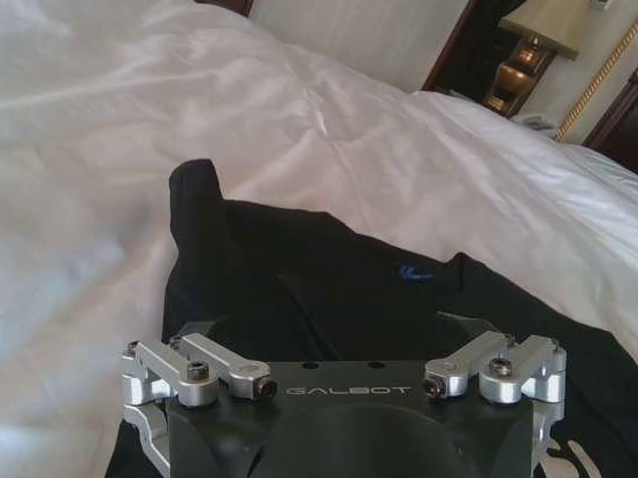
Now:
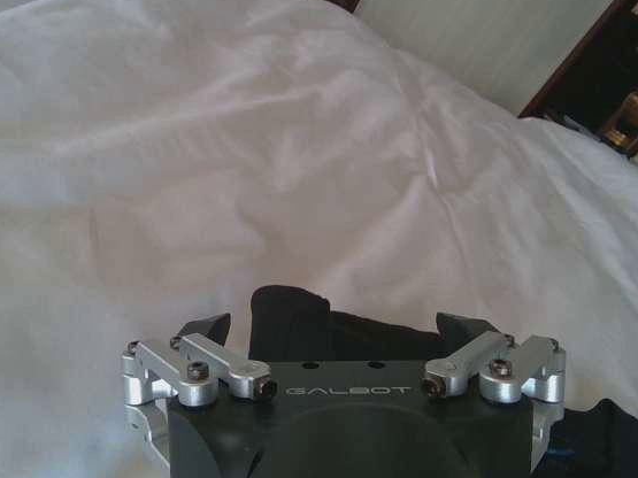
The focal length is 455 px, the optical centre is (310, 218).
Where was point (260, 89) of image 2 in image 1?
[161, 71]
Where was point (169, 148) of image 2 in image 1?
[89, 107]
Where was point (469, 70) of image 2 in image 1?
[365, 63]
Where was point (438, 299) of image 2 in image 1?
[329, 201]
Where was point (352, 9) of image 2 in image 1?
[245, 18]
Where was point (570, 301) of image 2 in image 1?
[443, 205]
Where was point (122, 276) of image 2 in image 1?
[70, 179]
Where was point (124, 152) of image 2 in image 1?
[52, 109]
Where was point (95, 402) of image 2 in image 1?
[67, 244]
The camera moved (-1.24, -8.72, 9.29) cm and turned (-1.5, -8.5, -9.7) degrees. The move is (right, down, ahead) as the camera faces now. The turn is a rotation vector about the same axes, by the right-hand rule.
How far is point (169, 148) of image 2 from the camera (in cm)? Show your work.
Same point in image 1: (89, 107)
Lens distortion: small
Corrected for the turn = (89, 107) rotated by (1.5, 8.5, 9.7) degrees = (187, 72)
Disparity in y = 72 - 148 = -76 px
Pixels from centre = 72 - 218 = -146 px
Depth = (focal length · move down - pixels from centre · move ahead) / disparity = (455 · (-8.72) - (-146) · 9.29) / (-76) = (-3967.6 - (-1356.34)) / (-76) = -2611.26 / (-76) = 34.4 cm
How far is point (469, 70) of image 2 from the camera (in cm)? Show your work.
Same point in image 1: (365, 63)
Lens distortion: small
Corrected for the turn = (365, 63) rotated by (1.5, 8.5, 9.7) degrees = (464, 62)
Disparity in y = 62 - 70 = -8 px, too small to triangulate
Depth by eye ≈ 328.7 cm
